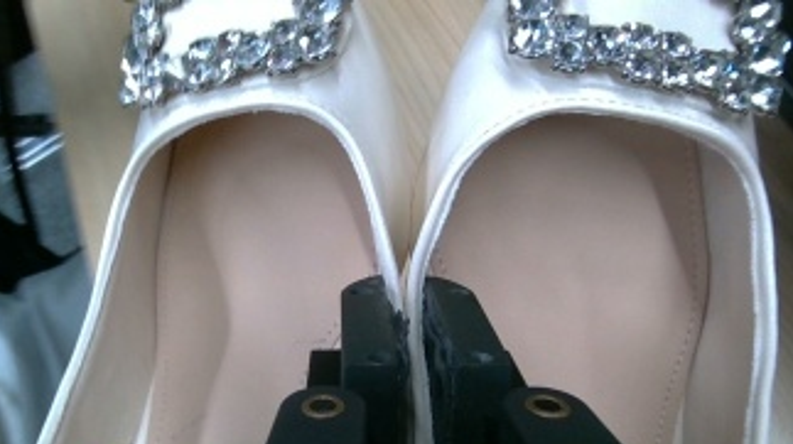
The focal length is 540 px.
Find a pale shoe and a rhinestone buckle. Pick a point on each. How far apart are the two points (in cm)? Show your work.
Pale shoe: at (597, 224), depth ≈ 15.8 cm
Rhinestone buckle: at (654, 57), depth ≈ 11.2 cm
Offset in the image plane ≈ 3.1 cm
Depth offset = 15.8 - 11.2 = 4.6 cm
Total distance = sqrt(offset in the image plane^2 + depth offset^2) = sqrt(3.1^2 + 4.6^2) = 5.5 cm
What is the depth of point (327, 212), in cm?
16.6
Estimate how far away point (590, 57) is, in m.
0.12
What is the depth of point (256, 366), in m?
0.17
